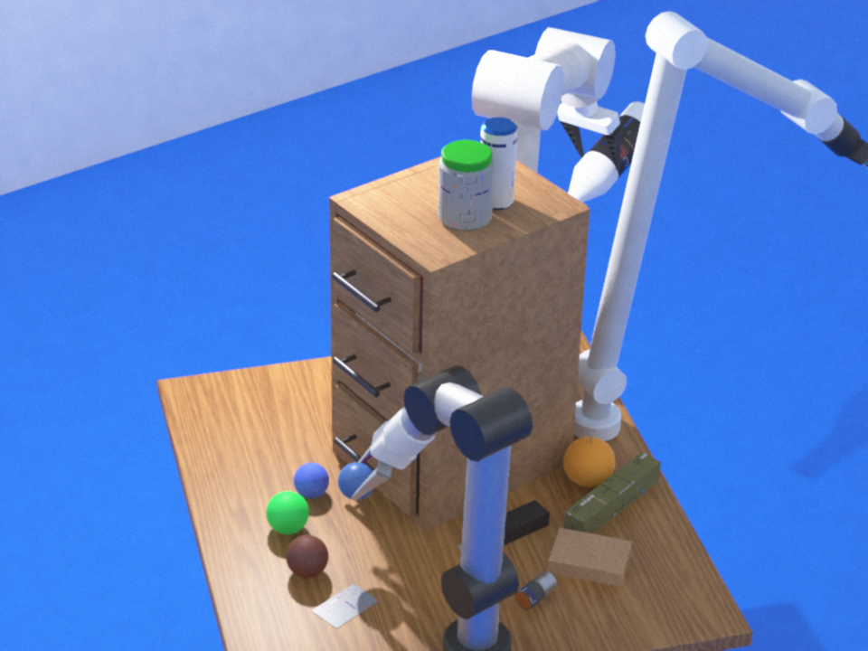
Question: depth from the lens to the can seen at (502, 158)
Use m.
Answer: 3.01 metres

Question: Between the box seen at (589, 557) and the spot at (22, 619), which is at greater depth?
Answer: The spot at (22, 619)

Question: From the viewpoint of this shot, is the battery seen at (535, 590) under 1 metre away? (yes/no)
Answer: No

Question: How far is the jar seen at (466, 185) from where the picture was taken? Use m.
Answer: 2.97 metres

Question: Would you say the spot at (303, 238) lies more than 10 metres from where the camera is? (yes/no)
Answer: No

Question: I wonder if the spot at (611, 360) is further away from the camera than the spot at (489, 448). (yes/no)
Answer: Yes

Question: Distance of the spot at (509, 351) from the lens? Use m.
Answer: 3.12 metres

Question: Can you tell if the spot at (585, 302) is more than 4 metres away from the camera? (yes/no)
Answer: Yes

